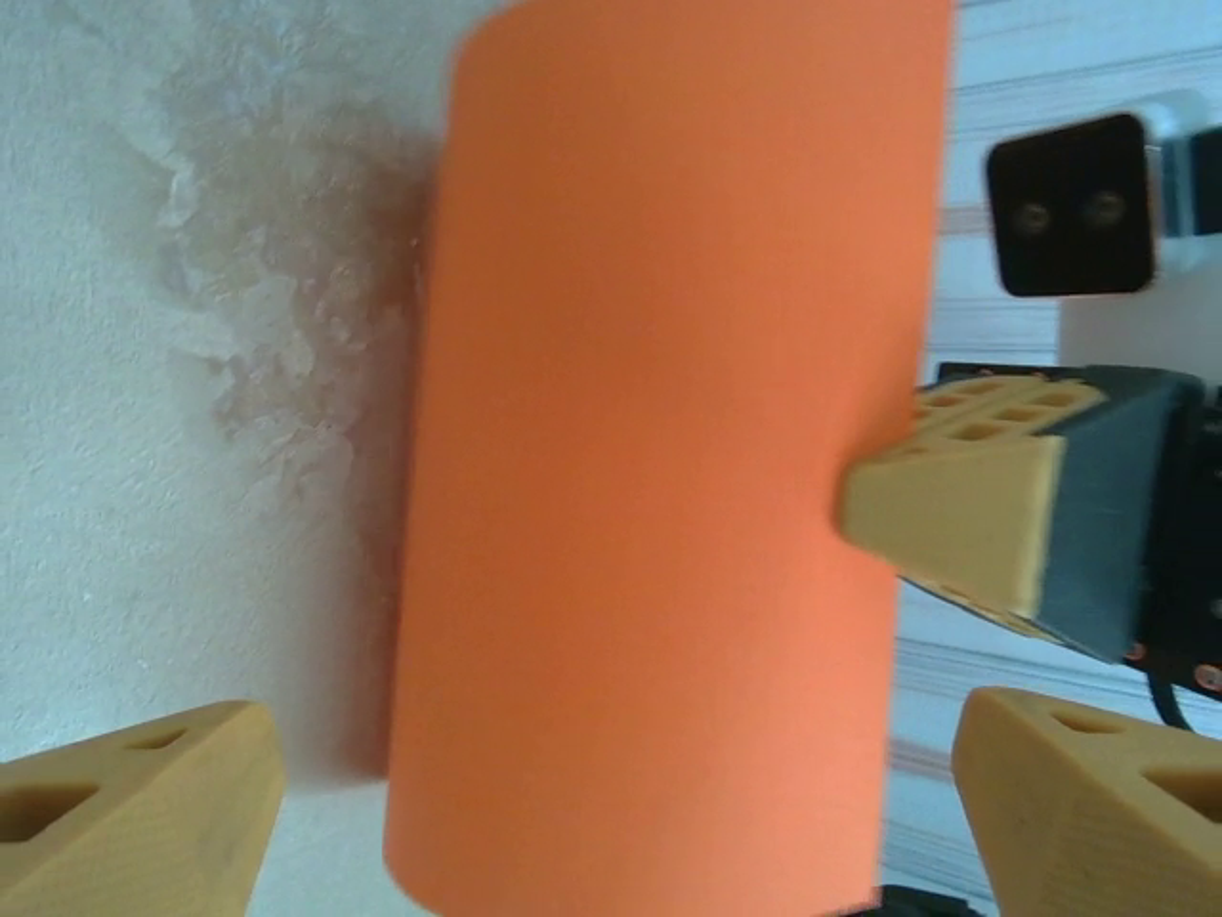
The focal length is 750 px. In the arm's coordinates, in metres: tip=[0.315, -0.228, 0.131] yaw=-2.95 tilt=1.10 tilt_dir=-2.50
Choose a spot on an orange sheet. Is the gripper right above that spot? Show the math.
Orange sheet: pixel (684, 262)
Spot straight below the gripper: (117, 603)
Offset right in the picture ≈ 0.048 m
Offset up in the picture ≈ 0.067 m
Picture right, in the arm's axes = (cos(yaw), sin(yaw)) = (cos(-2.95), sin(-2.95)) = (-0.982, -0.190)
Picture up, in the arm's axes = (-sin(yaw), cos(yaw)) = (0.190, -0.982)
Move = offset right * picture right + offset up * picture up = 0.048 * (-0.982, -0.190) + 0.067 * (0.190, -0.982) = (-0.034, -0.075) m
Target = tip + move = (0.315, -0.228) + (-0.034, -0.075) = (0.281, -0.303) m
Distance to move = sqrt((-0.034)^2 + (-0.075)^2) = 0.082 m
Lined up (within 0.02 m)? 0.082 >= 0.02, so no
